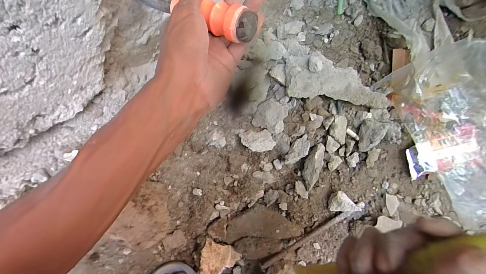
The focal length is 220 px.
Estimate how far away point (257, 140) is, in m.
0.350
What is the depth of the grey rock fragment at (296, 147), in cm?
34.7
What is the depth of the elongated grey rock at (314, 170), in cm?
36.0
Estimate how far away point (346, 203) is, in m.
0.350
